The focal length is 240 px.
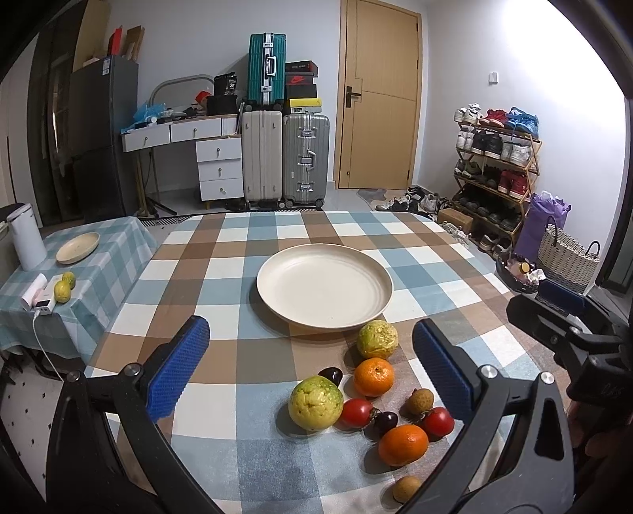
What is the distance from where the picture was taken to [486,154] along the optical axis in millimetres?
1645

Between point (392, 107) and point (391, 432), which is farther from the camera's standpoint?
point (392, 107)

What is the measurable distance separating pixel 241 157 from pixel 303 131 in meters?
0.616

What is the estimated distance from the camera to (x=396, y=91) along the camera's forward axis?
279.8 centimetres

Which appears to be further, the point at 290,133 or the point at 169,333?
the point at 290,133

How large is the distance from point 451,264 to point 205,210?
2.336 metres

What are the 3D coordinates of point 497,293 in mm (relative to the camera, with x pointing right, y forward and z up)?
(463, 465, -115)

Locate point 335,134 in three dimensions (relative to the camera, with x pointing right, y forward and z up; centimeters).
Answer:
(33.5, 301.1, 152.2)

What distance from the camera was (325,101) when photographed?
2.748 metres

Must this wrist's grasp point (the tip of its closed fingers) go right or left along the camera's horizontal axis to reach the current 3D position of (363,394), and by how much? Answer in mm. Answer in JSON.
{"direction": "right", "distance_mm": 68}

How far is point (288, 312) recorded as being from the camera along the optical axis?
1.342 ft

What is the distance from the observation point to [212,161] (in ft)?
6.761

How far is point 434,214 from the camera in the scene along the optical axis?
98.18 inches

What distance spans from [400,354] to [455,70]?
356.5 centimetres

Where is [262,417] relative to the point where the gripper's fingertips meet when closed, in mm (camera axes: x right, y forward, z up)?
(-60, 116, -179)

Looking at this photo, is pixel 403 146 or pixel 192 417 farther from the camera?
pixel 403 146

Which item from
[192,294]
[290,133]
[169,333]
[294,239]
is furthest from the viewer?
[290,133]

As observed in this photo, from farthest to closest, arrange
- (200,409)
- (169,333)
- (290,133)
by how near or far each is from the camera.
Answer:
1. (290,133)
2. (169,333)
3. (200,409)

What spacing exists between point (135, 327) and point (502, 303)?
0.775m

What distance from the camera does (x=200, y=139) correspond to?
1947 millimetres

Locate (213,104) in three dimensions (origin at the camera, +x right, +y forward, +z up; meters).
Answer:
(-0.918, 1.869, 1.345)

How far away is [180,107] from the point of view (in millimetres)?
2199

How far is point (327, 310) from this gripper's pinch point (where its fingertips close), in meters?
0.301

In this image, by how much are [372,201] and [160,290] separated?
2799 millimetres

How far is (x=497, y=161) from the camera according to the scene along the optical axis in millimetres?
1665

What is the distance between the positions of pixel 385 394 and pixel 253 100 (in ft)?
7.603

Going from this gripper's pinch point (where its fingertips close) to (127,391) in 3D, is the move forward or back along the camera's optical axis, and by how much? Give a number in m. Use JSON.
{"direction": "back", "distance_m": 0.078}
